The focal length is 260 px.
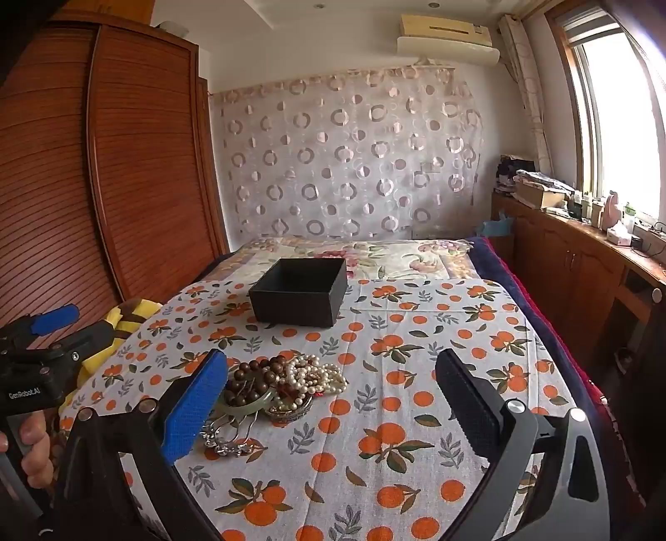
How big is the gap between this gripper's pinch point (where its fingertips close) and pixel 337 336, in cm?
22.2

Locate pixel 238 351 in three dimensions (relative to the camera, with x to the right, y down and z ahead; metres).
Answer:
(-0.131, 0.098, 0.333)

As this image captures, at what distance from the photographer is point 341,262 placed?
44.6 cm

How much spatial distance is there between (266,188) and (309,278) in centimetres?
195.0

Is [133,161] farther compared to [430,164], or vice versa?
[430,164]

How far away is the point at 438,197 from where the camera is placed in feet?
6.37

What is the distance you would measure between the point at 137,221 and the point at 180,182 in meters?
0.36

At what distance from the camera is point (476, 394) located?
7.0cm

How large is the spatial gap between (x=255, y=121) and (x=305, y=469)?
240.3 cm

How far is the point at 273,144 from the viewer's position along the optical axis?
6.439 feet

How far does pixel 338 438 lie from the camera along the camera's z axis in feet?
0.68

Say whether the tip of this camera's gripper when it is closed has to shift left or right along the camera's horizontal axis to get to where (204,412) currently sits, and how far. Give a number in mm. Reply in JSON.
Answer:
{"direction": "left", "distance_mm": 51}

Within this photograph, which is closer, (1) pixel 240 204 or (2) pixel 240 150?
(2) pixel 240 150

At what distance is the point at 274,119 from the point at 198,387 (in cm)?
232.5

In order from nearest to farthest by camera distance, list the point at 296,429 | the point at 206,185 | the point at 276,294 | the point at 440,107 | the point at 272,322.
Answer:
the point at 296,429, the point at 276,294, the point at 272,322, the point at 206,185, the point at 440,107

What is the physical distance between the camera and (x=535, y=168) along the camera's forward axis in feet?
4.62

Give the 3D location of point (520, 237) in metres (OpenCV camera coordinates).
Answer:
(1.354, -0.310, 1.464)

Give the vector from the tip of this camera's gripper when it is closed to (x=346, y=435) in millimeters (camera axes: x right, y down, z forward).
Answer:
(13, 108, 80)

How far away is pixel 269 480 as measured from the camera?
168 mm

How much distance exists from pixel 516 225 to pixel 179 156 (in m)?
2.20

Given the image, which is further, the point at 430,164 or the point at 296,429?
the point at 430,164

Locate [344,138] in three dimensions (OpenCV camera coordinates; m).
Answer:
(0.107, -1.164, 1.874)

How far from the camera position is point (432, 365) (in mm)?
276

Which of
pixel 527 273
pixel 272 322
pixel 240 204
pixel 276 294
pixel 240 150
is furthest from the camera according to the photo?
pixel 240 204

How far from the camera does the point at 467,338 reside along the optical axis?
306mm

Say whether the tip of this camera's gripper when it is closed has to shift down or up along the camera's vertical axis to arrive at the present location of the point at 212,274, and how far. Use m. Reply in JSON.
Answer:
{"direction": "up", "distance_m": 0.067}

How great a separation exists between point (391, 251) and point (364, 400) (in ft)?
3.72
